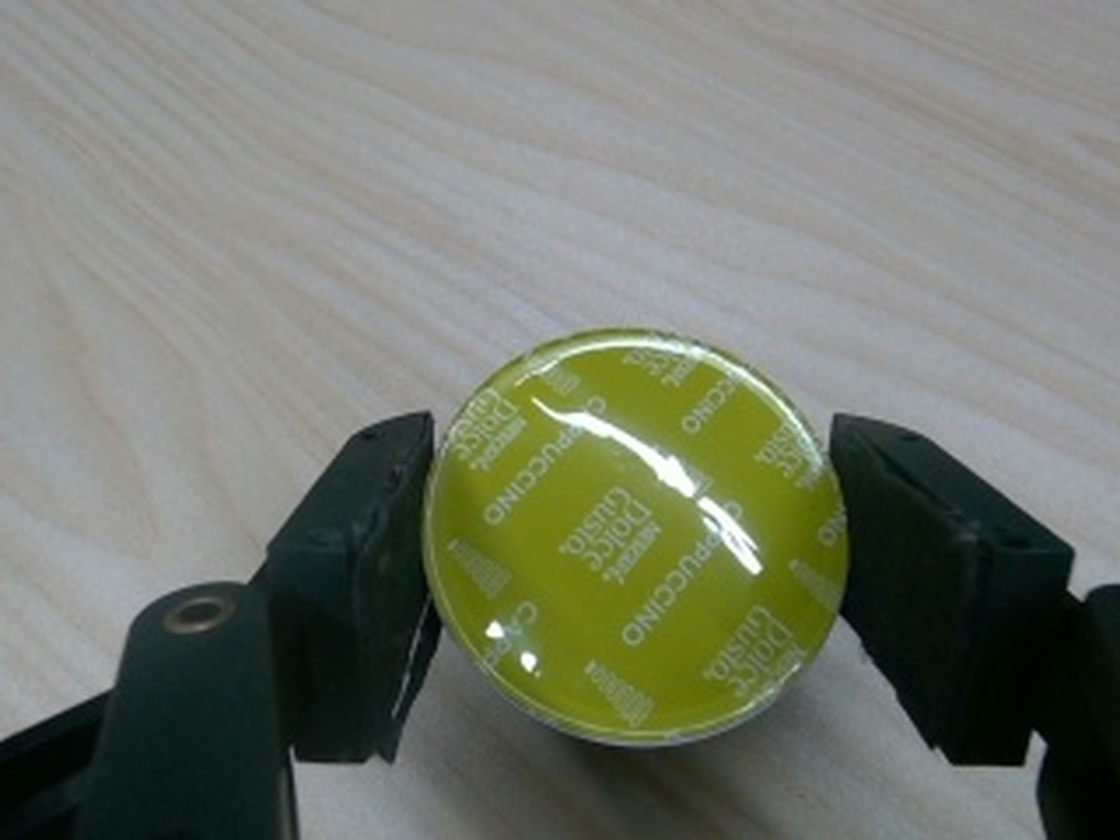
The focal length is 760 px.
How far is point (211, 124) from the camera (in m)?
0.178
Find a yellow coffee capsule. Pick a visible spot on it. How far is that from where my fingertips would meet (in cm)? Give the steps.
Where the fingertips would meet: at (625, 463), depth ≈ 11.2 cm
Yellow coffee capsule: at (635, 516), depth ≈ 8.1 cm
Forward = object depth − fingertip depth = 8.1 − 11.2 = -3.1 cm
Right of the fingertips ≈ -0.1 cm
Down from the fingertips ≈ 0.4 cm
Straight-line distance = √(forward² + right² + down²) = √((-3.1)² + (-0.1)² + 0.4²) = 3.1 cm
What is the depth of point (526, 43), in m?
0.185
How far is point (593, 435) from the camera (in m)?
0.085
